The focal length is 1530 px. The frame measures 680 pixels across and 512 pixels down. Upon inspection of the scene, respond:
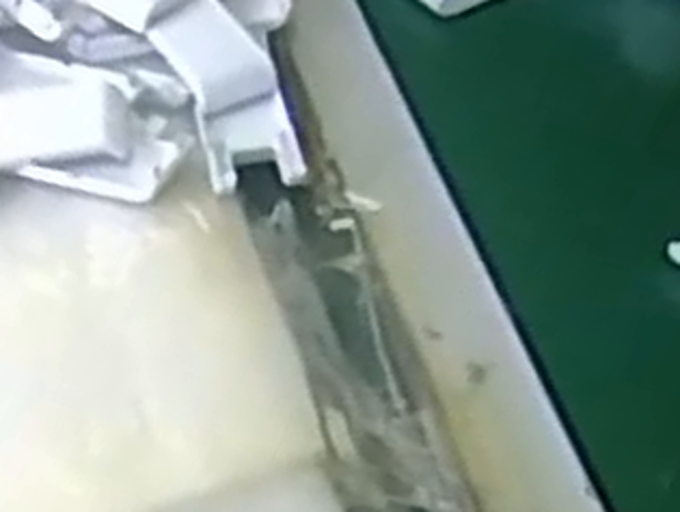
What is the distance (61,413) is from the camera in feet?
1.810

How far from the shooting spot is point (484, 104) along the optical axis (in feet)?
2.689

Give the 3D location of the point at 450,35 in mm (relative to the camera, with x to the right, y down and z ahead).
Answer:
(56, -113, 803)

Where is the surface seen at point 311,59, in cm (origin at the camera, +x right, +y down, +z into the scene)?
(-1.4, -9.3, 73.9)

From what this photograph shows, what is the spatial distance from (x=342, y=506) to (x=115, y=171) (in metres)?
0.188

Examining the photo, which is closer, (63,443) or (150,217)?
(63,443)

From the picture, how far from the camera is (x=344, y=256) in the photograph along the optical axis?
630 mm

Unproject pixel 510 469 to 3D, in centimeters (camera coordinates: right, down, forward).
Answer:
(6.1, 7.7, 55.0)

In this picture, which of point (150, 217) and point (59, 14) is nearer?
point (150, 217)

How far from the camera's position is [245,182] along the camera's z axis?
665mm

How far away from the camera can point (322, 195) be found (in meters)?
0.660

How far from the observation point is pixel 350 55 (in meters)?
0.757

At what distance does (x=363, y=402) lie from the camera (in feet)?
1.902

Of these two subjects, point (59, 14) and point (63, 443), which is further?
point (59, 14)

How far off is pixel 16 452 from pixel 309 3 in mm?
315

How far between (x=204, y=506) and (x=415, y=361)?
0.112 meters

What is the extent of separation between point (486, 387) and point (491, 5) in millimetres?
274

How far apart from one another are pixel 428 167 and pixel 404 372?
0.130m

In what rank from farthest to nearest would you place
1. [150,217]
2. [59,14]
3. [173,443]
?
[59,14] → [150,217] → [173,443]

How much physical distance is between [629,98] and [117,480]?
0.379 m

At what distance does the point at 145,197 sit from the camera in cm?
63.3

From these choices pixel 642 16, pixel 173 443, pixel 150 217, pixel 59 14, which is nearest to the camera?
pixel 173 443

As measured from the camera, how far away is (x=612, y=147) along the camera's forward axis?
0.809 meters
